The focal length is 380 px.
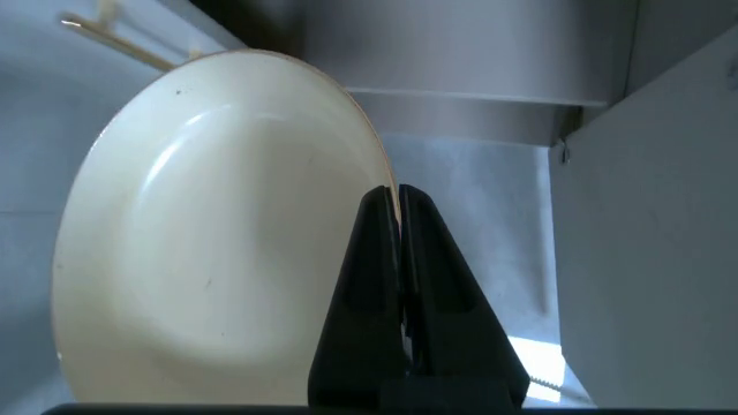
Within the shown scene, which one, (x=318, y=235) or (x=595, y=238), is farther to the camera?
(x=595, y=238)

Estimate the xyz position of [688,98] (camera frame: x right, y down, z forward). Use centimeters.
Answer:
(21.4, -7.2, 24.9)

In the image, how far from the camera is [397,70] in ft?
1.604

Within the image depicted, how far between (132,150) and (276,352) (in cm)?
10.6

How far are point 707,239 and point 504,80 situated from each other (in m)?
0.282

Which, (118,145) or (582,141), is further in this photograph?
(582,141)

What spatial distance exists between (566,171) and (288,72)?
0.482 meters

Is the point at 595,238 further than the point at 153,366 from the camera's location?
Yes

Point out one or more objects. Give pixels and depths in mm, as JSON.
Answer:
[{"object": "shallower cream bowl", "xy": [213, 219], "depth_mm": 168}, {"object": "cabinet door", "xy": [647, 196], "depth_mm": 311}]

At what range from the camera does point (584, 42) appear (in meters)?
0.433

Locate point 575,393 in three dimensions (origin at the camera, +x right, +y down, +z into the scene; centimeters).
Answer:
(43.9, 39.7, 79.0)

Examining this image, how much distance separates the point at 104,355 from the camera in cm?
14.6

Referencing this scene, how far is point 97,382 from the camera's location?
0.460 ft

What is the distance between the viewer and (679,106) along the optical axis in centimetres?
25.9

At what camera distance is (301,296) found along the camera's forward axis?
15.5cm

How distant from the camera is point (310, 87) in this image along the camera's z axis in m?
0.143

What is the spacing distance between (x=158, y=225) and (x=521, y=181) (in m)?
0.777

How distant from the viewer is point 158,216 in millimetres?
168
